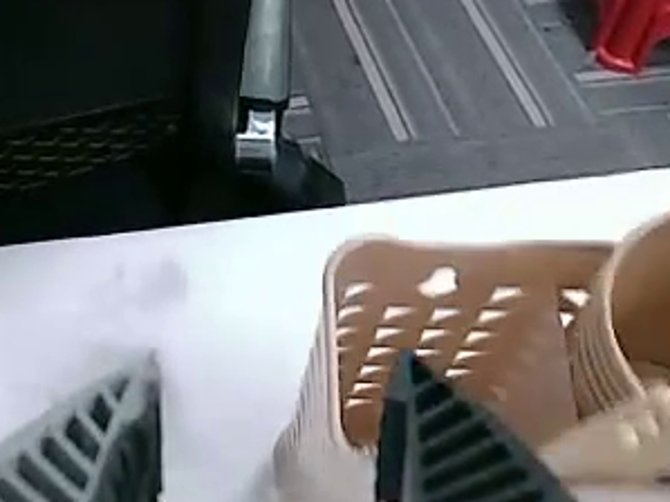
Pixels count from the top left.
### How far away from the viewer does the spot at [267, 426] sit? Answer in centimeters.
42.6 cm

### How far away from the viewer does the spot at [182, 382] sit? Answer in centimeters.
43.1 cm

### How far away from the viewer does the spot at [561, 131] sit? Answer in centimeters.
151.4 cm

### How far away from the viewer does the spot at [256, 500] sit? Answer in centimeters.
40.1 cm

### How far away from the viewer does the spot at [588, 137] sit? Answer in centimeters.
151.8 cm

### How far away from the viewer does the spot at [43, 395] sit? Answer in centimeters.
41.5 cm

